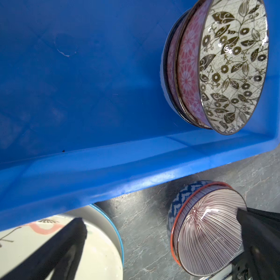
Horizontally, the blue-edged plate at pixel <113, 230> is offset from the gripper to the left.
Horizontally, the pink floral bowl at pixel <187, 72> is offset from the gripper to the right.
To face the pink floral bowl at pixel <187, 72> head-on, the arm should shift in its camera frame up.
